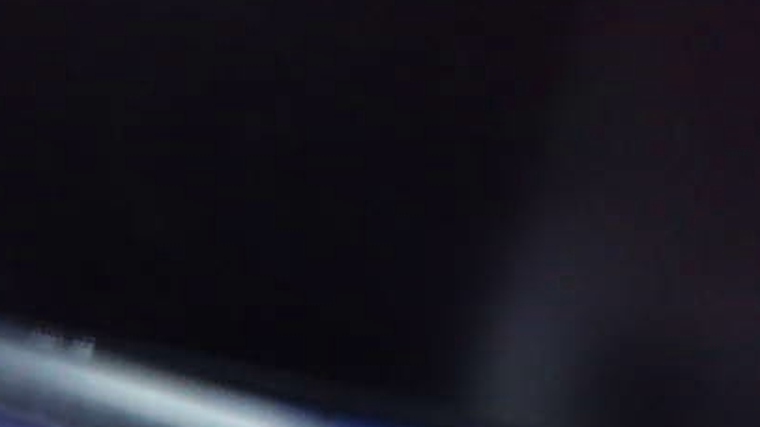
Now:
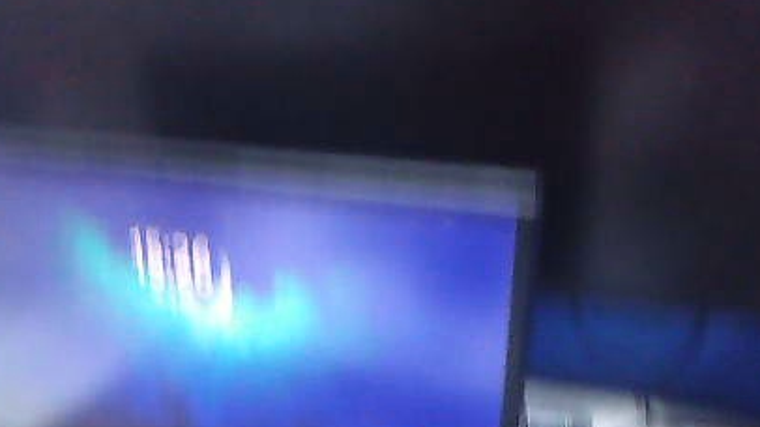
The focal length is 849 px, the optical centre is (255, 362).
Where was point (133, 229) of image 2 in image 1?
out of view
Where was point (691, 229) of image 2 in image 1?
out of view
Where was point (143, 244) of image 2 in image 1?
out of view
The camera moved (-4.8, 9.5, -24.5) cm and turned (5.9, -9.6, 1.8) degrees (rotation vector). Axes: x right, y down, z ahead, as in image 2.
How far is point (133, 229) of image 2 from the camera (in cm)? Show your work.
Same point in image 1: out of view, so can't triangulate
Depth: about 43.8 cm
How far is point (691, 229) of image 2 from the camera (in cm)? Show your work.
Same point in image 1: out of view, so can't triangulate
Depth: about 47.2 cm
